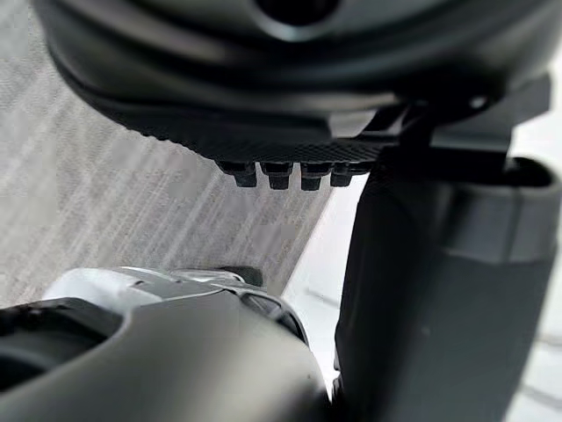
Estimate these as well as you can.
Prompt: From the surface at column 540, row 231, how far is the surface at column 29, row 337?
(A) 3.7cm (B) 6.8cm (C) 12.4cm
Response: (C)

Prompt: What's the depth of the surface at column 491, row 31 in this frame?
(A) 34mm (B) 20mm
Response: (A)

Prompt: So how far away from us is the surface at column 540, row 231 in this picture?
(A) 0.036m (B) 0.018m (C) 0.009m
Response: (A)

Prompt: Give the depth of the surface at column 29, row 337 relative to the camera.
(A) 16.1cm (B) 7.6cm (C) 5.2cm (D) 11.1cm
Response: (B)

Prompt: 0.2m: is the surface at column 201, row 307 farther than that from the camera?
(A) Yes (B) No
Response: (B)

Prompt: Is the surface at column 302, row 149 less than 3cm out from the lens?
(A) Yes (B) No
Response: (B)

